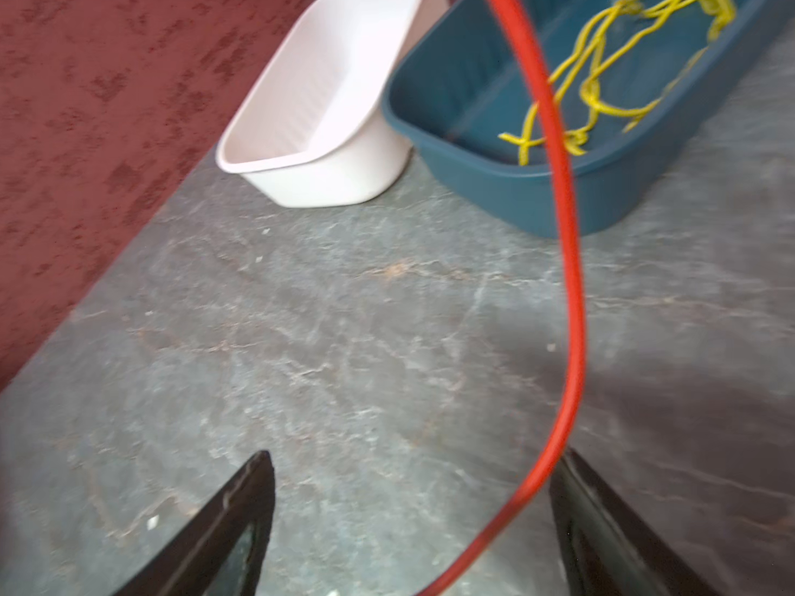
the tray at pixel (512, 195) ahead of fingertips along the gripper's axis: 102 mm
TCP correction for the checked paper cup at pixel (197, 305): Not in view
